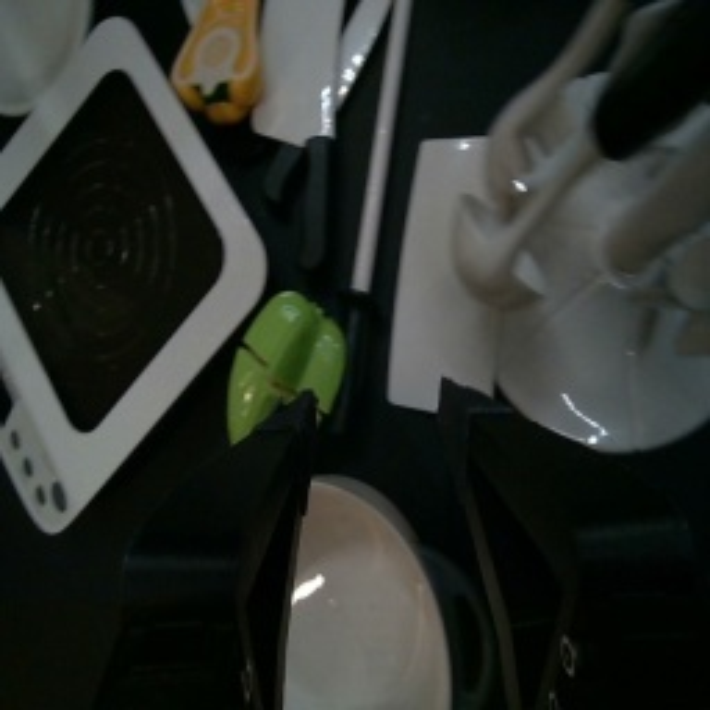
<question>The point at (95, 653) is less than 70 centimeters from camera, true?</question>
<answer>yes</answer>
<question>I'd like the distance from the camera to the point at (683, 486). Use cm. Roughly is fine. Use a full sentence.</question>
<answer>The distance between the lens and the point at (683, 486) is 22 centimeters.</answer>
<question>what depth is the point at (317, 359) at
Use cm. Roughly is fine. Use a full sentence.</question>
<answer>The distance from the camera to the point at (317, 359) is 25 centimeters.</answer>
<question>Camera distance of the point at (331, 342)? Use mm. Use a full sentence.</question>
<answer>The point at (331, 342) lies at roughly 250 millimeters from the camera.</answer>
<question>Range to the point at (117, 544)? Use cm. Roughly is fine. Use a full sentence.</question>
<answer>From where the picture was taken, the point at (117, 544) is about 29 centimeters away.</answer>
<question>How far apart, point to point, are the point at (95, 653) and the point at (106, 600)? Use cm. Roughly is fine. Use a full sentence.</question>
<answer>The Euclidean distance from the point at (95, 653) to the point at (106, 600) measures 3 centimeters.</answer>
